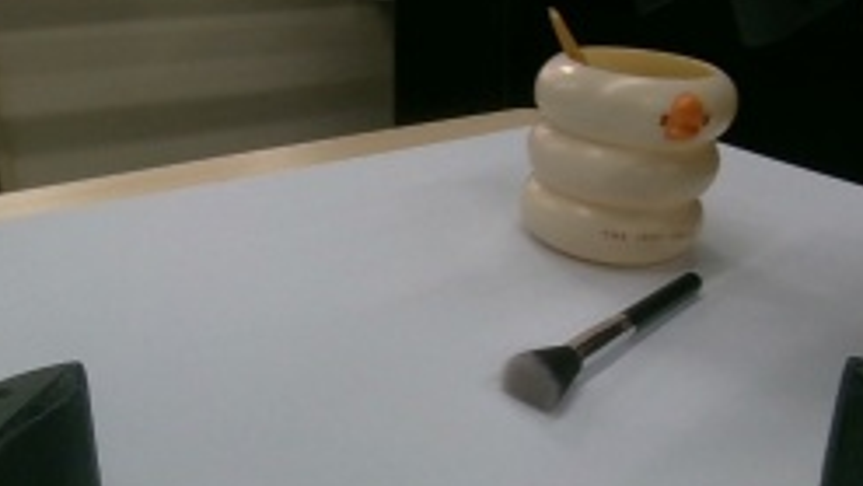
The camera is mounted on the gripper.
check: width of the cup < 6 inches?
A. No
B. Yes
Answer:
B. Yes
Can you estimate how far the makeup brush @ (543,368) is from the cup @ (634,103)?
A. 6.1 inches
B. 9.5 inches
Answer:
A. 6.1 inches
